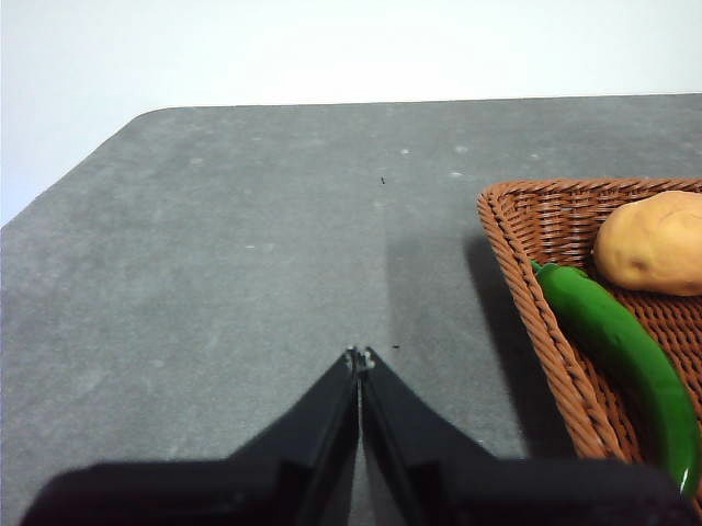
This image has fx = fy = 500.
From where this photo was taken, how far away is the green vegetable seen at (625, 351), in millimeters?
approximately 243 millimeters
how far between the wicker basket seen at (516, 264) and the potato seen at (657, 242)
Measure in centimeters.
approximately 9 centimeters
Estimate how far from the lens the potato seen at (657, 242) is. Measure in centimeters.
approximately 29 centimeters
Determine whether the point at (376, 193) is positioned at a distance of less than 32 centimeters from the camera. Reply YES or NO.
NO
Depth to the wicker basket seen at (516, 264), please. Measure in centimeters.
approximately 27 centimeters
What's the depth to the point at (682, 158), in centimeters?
approximately 54 centimeters
